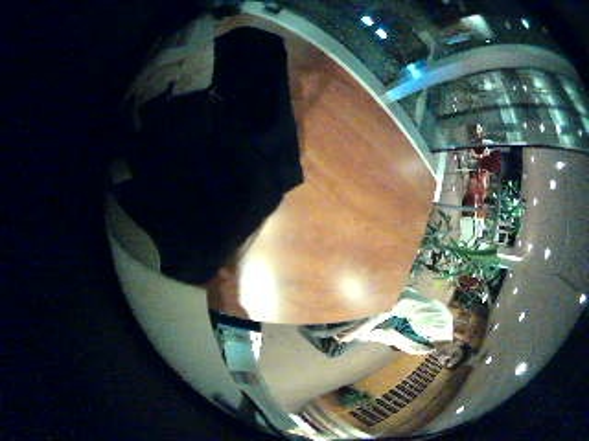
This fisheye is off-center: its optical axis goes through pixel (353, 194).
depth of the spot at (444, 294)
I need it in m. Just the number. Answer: 3.757
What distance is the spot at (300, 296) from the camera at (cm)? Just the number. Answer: 24.8
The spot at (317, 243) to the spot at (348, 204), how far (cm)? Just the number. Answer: 10.8
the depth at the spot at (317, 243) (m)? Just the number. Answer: 0.269
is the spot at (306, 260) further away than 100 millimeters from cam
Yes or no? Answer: Yes.
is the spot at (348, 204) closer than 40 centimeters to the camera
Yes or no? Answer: Yes.
